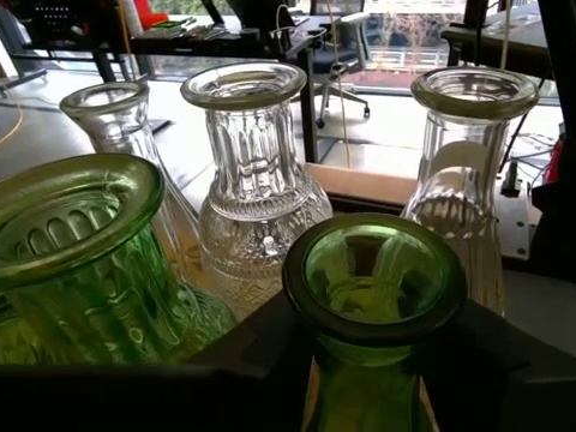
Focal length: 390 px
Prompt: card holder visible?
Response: nope

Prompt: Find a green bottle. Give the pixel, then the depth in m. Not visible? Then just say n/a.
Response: [375, 282], 0.09 meters

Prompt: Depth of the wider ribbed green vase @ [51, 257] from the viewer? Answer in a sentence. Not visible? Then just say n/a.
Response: The wider ribbed green vase @ [51, 257] sits 0.08 meters from the camera.

